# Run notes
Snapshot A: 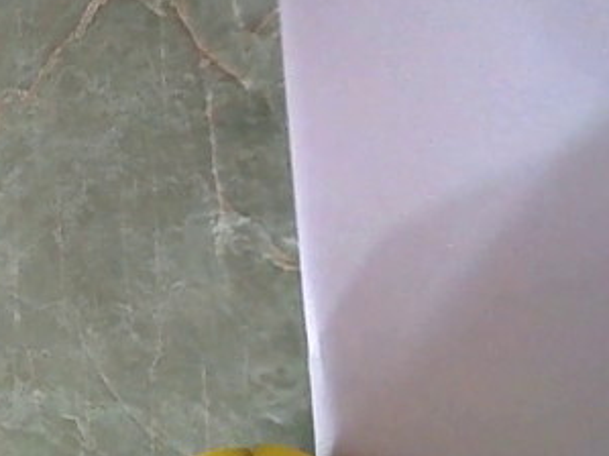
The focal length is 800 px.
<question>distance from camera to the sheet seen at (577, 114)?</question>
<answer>2.8in.</answer>
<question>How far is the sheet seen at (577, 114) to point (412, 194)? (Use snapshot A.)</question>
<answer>0.8in.</answer>
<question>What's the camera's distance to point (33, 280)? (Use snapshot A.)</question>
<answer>6.2in.</answer>
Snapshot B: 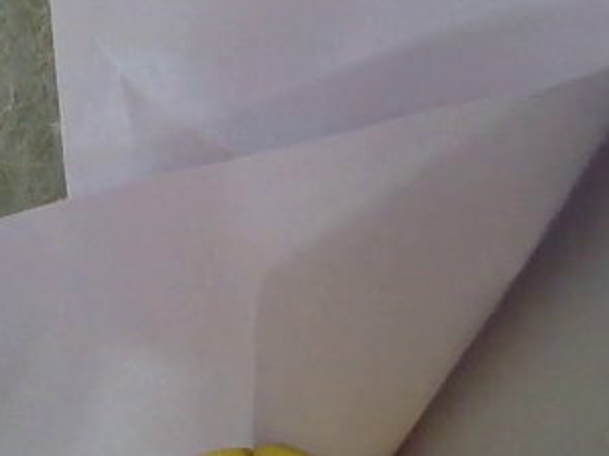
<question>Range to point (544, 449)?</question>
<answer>2.9in.</answer>
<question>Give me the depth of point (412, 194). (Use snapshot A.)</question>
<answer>3.3in.</answer>
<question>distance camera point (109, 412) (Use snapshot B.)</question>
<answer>4.6in.</answer>
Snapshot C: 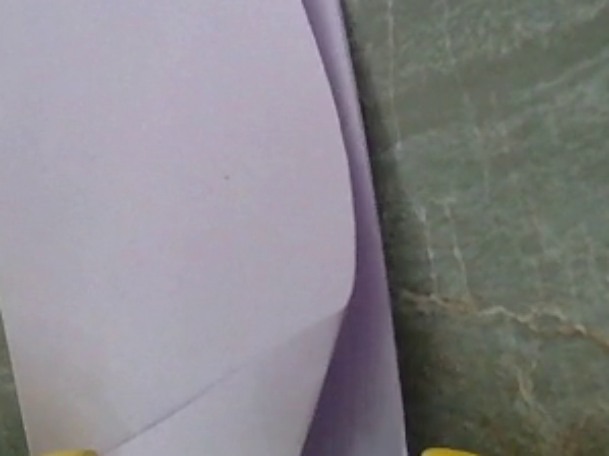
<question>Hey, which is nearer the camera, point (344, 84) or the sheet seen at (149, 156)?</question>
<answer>Point (344, 84).</answer>
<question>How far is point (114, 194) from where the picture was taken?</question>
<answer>5.9in.</answer>
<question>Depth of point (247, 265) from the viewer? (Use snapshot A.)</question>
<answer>4.2in.</answer>
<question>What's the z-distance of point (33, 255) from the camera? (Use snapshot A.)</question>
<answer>6.2in.</answer>
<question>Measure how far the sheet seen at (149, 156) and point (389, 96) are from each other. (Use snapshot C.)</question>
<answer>2.0in.</answer>
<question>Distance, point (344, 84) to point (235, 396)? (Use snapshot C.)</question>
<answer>2.0in.</answer>
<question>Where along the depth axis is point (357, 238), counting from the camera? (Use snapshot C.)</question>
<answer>4.5in.</answer>
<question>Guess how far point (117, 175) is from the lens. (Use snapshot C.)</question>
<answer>5.9in.</answer>
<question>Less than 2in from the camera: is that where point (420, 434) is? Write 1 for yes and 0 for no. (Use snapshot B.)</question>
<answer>0</answer>
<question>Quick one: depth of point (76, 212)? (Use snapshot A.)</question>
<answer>5.6in.</answer>
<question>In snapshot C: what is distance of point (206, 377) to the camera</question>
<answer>5.2in.</answer>
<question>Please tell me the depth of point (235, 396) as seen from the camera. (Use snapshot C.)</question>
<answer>5.0in.</answer>
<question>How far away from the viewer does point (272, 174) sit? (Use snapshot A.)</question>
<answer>4.0in.</answer>
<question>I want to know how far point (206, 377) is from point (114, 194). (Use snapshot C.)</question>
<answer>1.7in.</answer>
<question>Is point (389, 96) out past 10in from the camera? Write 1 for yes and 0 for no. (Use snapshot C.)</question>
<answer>0</answer>
